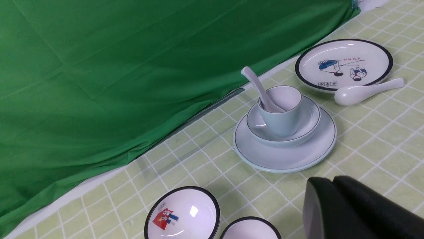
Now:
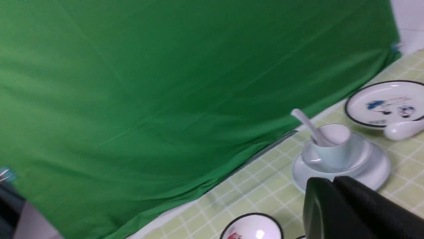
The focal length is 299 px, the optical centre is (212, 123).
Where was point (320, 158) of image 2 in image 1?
[265, 123]
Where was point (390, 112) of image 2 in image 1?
[342, 73]
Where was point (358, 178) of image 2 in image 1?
[303, 146]
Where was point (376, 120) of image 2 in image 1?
[327, 81]
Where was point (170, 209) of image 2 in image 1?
[95, 176]
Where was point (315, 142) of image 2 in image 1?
[263, 106]
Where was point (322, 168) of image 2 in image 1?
[266, 135]
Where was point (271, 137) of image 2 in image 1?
[215, 95]
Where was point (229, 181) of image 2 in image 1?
[165, 145]
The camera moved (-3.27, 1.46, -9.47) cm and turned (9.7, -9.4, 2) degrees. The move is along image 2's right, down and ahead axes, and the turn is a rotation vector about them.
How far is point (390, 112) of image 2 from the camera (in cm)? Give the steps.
Match in image 1: (342, 73)
Lens distortion: small
Corrected for the turn = (342, 73) rotated by (-9.7, 9.4, -2) degrees = (402, 116)
Shift in x = 402 - 390 = 12 px
Pixels from centre = 402 - 212 = 190 px
Depth = (focal length * move right - pixels from centre * move ahead) / shift = (299 * (-3.27) - 190 * (-9.47)) / 12 = (-977.73 - (-1799.3)) / 12 = 821.57 / 12 = 68.5 cm
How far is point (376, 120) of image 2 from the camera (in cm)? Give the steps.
Match in image 1: (327, 81)
Lens distortion: small
Corrected for the turn = (327, 81) rotated by (-9.7, 9.4, -2) degrees = (385, 126)
Shift in x = 385 - 376 = 9 px, too small to triangulate
Depth by eye ~ 67.6 cm
